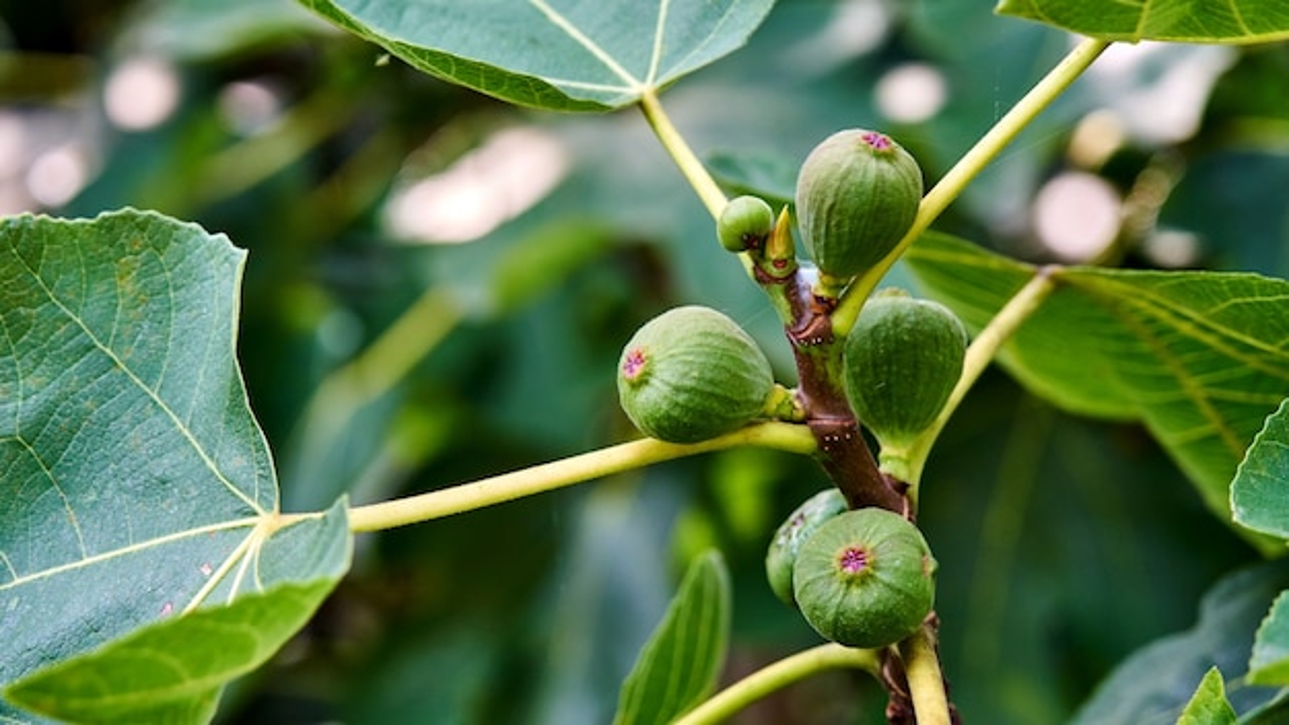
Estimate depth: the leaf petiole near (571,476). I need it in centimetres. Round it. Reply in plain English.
The leaf petiole near (571,476) has a depth from the camera of 48 cm.

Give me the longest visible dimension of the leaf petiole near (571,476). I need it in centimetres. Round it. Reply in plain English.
End to end, the leaf petiole near (571,476) spans about 10 cm.

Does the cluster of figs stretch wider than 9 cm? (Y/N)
N

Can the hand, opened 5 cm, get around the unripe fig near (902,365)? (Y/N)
Y

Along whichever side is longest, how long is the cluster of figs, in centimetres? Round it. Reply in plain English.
Physically, the cluster of figs is about 10 cm in length.

